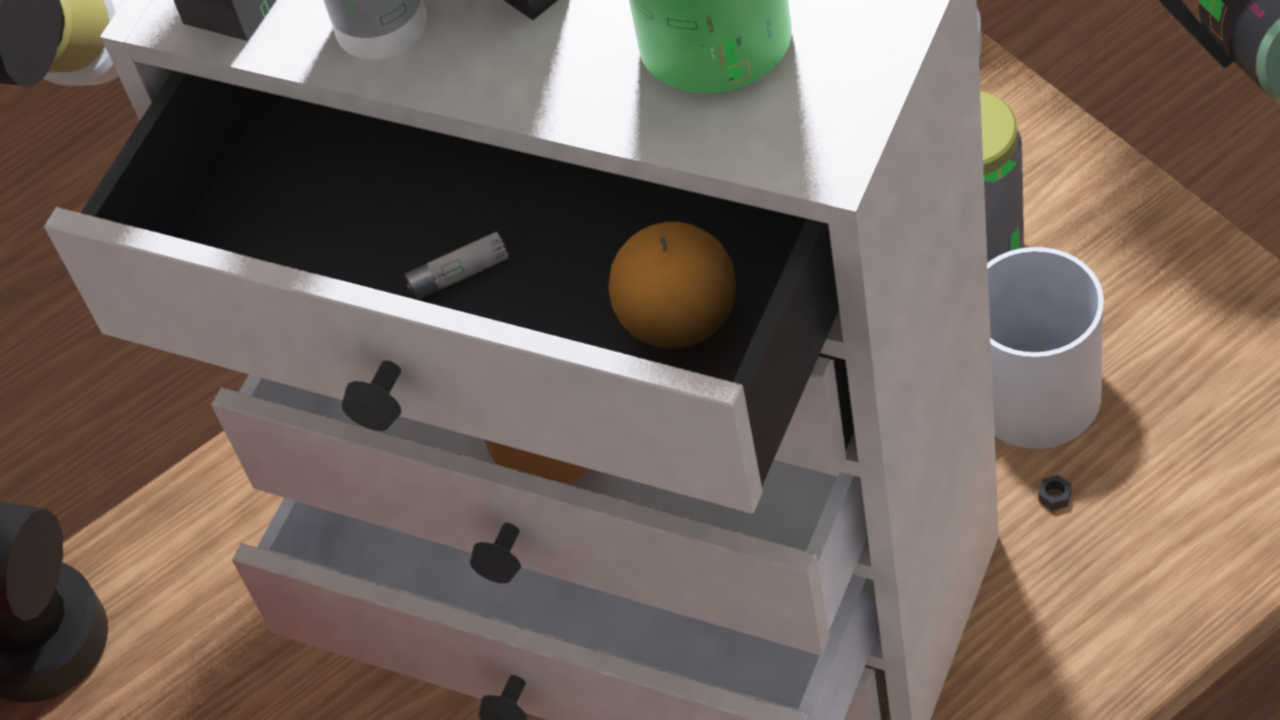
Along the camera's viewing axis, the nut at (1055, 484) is 1.60 metres out.
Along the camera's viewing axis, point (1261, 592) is 1.54 metres out.
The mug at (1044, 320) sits 1.65 metres from the camera.
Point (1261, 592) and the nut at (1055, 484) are 0.15 metres apart.
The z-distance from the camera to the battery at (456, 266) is 1.20 metres.
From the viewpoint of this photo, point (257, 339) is 1.17 metres away.
